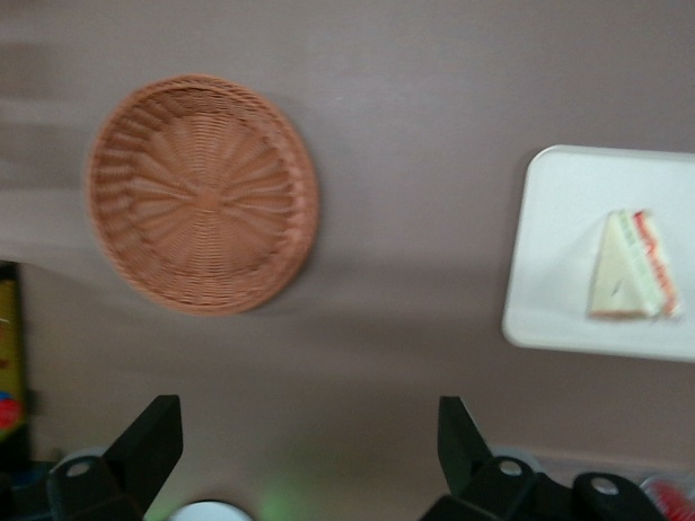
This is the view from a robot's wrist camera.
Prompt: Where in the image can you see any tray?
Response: 570,267

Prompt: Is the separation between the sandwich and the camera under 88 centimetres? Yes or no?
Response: Yes

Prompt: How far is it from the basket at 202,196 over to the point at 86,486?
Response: 51.6 centimetres

